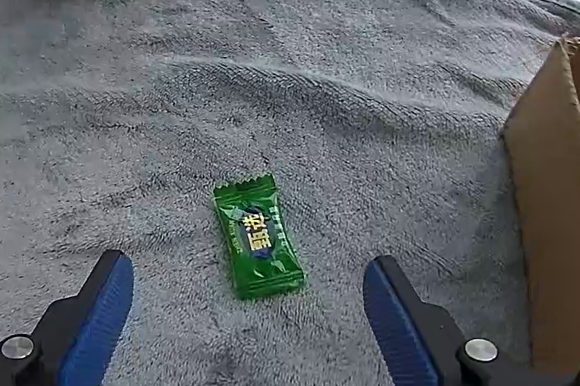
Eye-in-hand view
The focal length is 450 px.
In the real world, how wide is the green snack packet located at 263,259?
2.1cm
